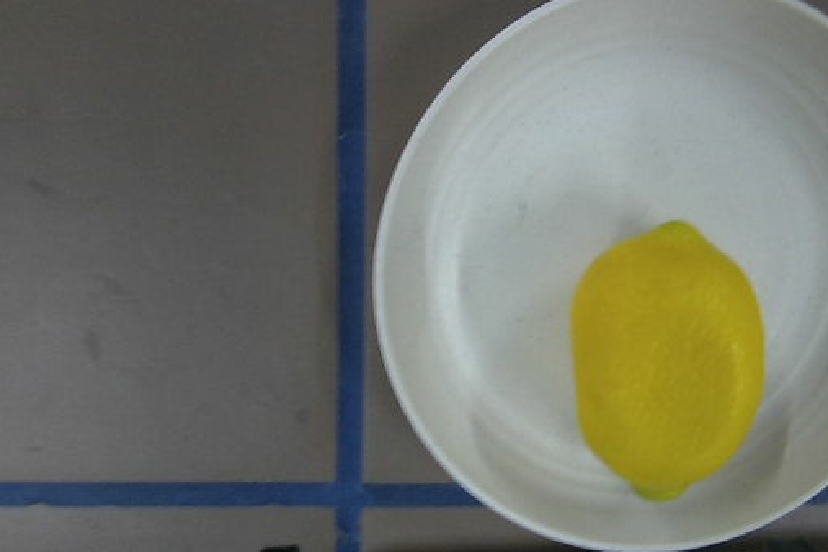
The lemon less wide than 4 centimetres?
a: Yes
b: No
b: No
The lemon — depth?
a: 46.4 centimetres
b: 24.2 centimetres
b: 24.2 centimetres
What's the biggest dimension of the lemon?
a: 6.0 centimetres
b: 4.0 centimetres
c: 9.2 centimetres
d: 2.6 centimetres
c: 9.2 centimetres
